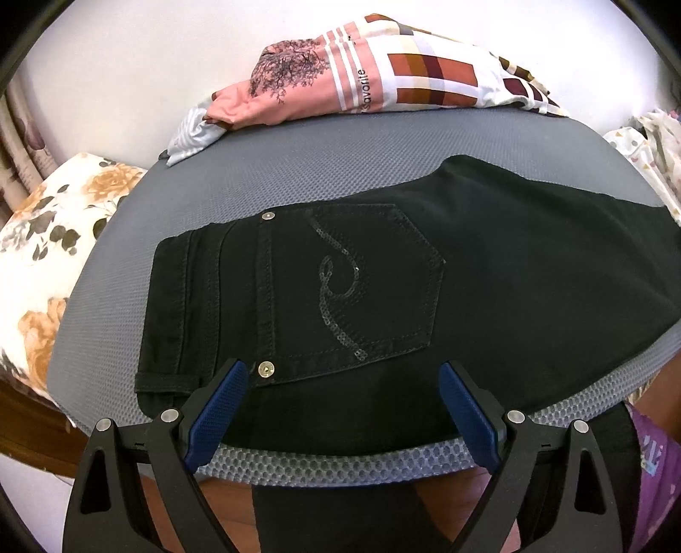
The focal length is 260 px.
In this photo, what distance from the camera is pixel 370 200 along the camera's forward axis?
0.644 ft

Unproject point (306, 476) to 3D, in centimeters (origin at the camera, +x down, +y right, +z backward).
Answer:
(10.9, -2.0, -12.1)

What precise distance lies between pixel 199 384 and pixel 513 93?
653mm

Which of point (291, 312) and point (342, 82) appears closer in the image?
point (291, 312)

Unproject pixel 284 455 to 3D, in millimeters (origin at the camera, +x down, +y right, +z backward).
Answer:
(99, -32, -128)

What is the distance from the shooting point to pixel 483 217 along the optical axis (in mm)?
184

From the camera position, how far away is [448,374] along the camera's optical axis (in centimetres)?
10.0

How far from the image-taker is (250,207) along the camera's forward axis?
0.903 ft

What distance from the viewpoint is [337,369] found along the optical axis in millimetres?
137

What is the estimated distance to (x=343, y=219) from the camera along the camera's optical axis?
0.603ft

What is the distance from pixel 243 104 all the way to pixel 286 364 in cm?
48.5

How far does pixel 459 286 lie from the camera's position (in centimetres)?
15.6

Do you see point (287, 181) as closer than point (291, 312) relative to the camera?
No

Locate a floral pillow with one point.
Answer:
(51,238)

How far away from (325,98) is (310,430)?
44.7 cm

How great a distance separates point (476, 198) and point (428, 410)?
174 mm

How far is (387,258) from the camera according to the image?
0.168 meters

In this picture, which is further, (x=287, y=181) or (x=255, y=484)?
(x=287, y=181)

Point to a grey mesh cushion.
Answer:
[273,187]
